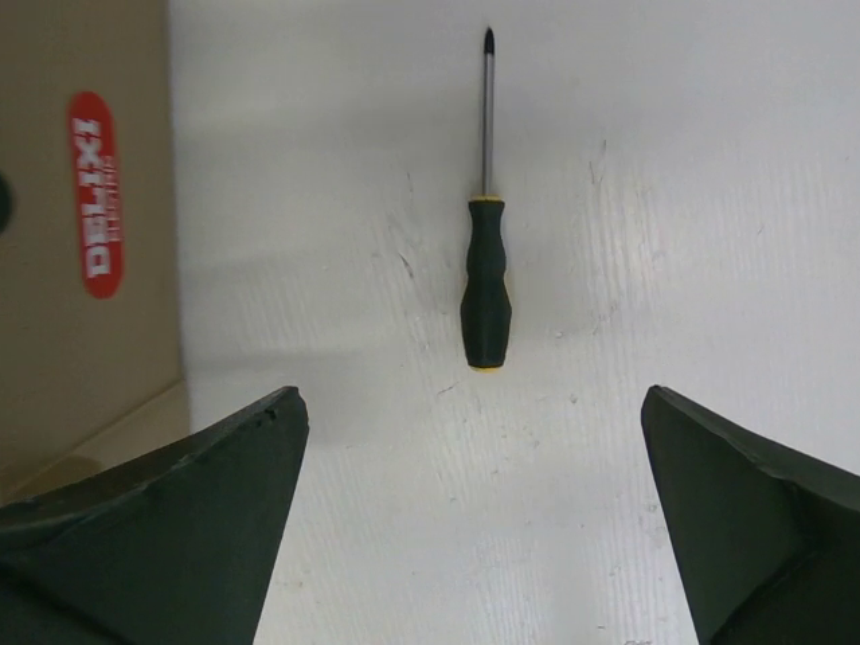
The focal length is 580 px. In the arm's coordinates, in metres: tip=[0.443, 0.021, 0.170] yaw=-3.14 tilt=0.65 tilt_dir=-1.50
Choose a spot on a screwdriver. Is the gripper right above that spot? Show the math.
Screwdriver: pixel (485, 308)
Going straight down, the gripper lands at: (492, 303)
Error right in the image ≈ -0.003 m
Error up in the image ≈ -0.002 m
Image right, in the arm's axes = (cos(yaw), sin(yaw)) = (cos(-3.14), sin(-3.14)) = (-1.000, -0.002)
Image up, in the arm's axes = (-sin(yaw), cos(yaw)) = (0.002, -1.000)
Move = error right × image right + error up × image up = -0.003 × (-1.000, -0.002) + (-0.002) × (0.002, -1.000) = (0.003, 0.002) m
Target = tip + move = (0.443, 0.021) + (0.003, 0.002) = (0.446, 0.023) m
Length of the move = √(0.003² + 0.002²) = 0.004 m
Lined up (within 0.02 m)? 0.004 < 0.02, so yes
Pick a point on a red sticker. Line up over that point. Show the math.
Red sticker: pixel (89, 114)
Going straight down, the gripper lands at: (492, 303)
Error right in the image ≈ -0.148 m
Error up in the image ≈ 0.079 m
Image right, in the arm's axes = (cos(yaw), sin(yaw)) = (cos(-3.14), sin(-3.14)) = (-1.000, -0.002)
Image up, in the arm's axes = (-sin(yaw), cos(yaw)) = (0.002, -1.000)
Move = error right × image right + error up × image up = -0.148 × (-1.000, -0.002) + 0.079 × (0.002, -1.000) = (0.148, -0.079) m
Target = tip + move = (0.443, 0.021) + (0.148, -0.079) = (0.591, -0.058) m
Length of the move = √(0.148² + (-0.079)²) = 0.168 m
Already lined up (within 0.02 m)? 0.168 ≥ 0.02, so no
